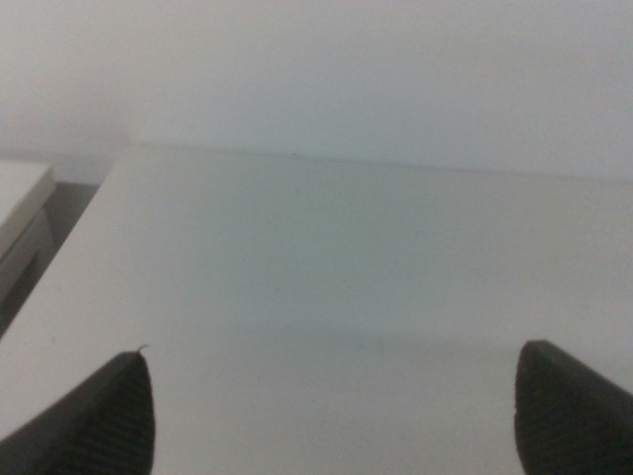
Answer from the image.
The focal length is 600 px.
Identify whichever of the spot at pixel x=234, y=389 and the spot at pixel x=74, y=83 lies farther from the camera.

I think the spot at pixel x=74, y=83.

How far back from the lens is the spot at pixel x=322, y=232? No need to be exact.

50 centimetres or so.

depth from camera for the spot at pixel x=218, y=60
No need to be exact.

57 centimetres.

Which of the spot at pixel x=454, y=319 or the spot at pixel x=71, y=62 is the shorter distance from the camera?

The spot at pixel x=454, y=319 is closer.

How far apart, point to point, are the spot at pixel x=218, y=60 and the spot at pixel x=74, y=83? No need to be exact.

I'd say 15 centimetres.

